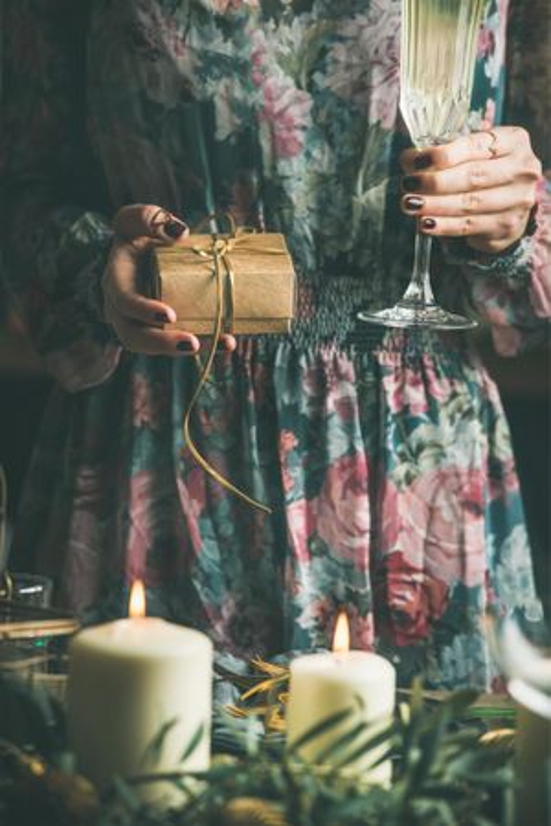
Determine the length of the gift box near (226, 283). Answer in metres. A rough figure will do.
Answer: Around 0.1m
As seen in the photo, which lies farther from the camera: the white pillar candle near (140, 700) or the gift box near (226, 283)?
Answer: The gift box
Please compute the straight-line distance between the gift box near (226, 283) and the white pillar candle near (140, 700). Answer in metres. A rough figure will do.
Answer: Around 0.4m
